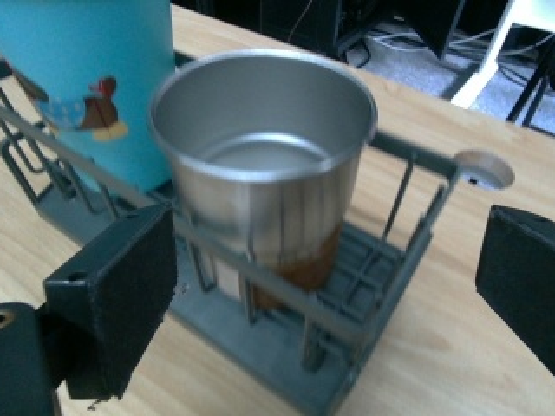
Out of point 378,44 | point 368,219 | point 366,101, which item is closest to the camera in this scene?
point 366,101

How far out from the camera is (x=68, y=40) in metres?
0.14

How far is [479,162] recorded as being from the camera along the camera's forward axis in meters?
0.33

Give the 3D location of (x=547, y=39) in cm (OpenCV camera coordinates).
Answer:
(116.4, -73.0, 157.6)

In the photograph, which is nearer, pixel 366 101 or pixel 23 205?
pixel 366 101

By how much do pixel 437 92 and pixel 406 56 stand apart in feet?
1.08

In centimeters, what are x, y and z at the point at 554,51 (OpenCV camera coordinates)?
(61.8, -35.1, 81.5)

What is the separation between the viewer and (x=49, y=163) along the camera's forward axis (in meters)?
0.23

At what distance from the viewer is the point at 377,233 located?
0.26m

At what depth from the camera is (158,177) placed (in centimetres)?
21.4

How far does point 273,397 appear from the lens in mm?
187

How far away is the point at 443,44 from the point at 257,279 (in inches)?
63.97

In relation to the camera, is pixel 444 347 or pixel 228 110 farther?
pixel 444 347

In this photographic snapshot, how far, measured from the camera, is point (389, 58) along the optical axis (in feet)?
5.73

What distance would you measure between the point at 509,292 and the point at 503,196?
24.2 cm

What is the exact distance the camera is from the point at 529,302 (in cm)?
7.3

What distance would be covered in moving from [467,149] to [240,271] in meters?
0.28
